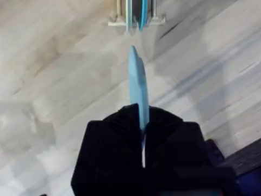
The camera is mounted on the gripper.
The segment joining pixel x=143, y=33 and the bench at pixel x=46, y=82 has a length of twenty-seven centimetres.
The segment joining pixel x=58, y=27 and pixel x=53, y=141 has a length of twenty-nine centimetres.
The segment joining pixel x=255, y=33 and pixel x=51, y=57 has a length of forty-seven centimetres.
